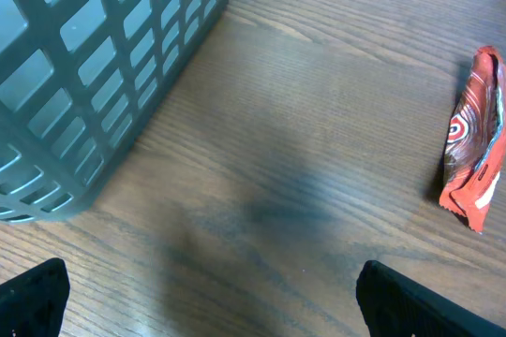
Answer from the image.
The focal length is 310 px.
- Would lining up on the grey basket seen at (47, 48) mean heading right? Return JSON.
- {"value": false}
- Which side would I find the reddish-brown packet on relative to my fingers, left or right? Return JSON.
- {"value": "right"}
- what is distance of the reddish-brown packet to the camera
Use meters. Return JSON.
- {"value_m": 0.243}
- How far ahead along the tool axis is the grey basket from the TCP in meters? Return JSON.
- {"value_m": 0.051}
- wrist view, fingers at the grey basket, up or down? Return JSON.
- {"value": "up"}
